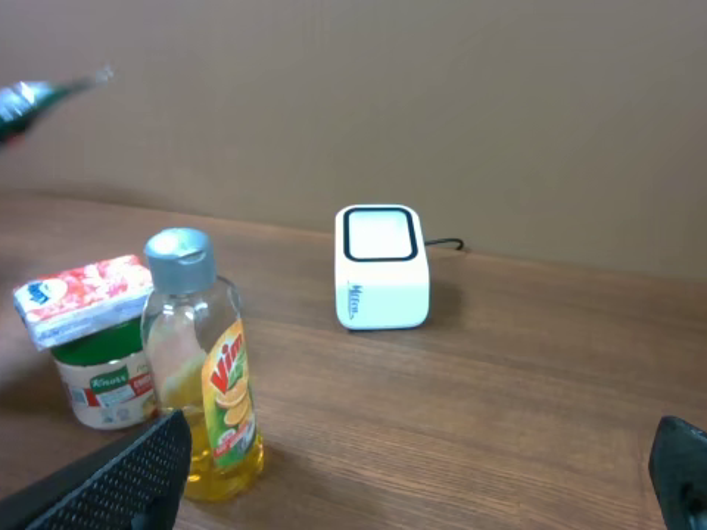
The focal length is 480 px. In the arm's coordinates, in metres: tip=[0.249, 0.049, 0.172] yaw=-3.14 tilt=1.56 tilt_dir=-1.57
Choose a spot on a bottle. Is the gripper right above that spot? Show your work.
Bottle: pixel (192, 323)
Where the gripper would land: below the image
Gap right in the image ≈ -0.115 m
Gap up in the image ≈ 0.135 m
Image right, in the arm's axes = (cos(yaw), sin(yaw)) = (cos(-3.14), sin(-3.14)) = (-1.000, -0.002)
Image up, in the arm's axes = (-sin(yaw), cos(yaw)) = (0.002, -1.000)
Move = gap right · image right + gap up · image up = -0.115 · (-1.000, -0.002) + 0.135 · (0.002, -1.000) = (0.115, -0.135) m
New position = tip + move = (0.249, 0.049) + (0.115, -0.135) = (0.364, -0.086) m
Distance to move = √(0.115² + (-0.135)²) = 0.177 m
Lined up (within 0.02 m)? 0.177 ≥ 0.02, so no
